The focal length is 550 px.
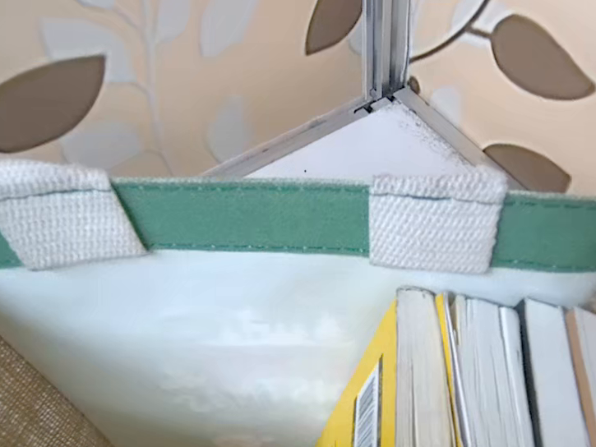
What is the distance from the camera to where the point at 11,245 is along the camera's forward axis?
0.633 feet

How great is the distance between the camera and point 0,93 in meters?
0.469

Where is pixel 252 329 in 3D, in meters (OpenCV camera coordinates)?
(-0.017, 0.040, 0.221)

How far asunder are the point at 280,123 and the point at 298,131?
2.2 cm

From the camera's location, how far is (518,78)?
1.561 feet

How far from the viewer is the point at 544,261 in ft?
0.547

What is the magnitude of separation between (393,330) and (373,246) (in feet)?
0.092

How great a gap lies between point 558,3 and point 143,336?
0.369 m

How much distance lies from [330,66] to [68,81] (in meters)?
0.262

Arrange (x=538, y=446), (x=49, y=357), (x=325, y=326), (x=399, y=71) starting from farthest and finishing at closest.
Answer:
(x=399, y=71) > (x=49, y=357) > (x=325, y=326) > (x=538, y=446)

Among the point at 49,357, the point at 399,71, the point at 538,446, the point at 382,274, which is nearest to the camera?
the point at 538,446

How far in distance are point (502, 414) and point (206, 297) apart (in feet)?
0.369

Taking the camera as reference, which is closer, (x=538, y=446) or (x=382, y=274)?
(x=538, y=446)

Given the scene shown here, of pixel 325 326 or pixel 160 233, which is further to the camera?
pixel 325 326

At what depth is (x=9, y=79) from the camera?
0.468 metres

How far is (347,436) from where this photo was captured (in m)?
0.217

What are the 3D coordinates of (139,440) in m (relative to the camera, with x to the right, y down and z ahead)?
(-0.091, 0.118, 0.318)

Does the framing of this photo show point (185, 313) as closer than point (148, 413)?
Yes

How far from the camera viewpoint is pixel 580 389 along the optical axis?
0.500 feet

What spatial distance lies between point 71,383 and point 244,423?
0.086 meters

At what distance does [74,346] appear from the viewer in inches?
9.46

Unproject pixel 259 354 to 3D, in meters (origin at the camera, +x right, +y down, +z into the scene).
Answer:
(-0.015, 0.053, 0.234)

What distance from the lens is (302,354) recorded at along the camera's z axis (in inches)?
9.05
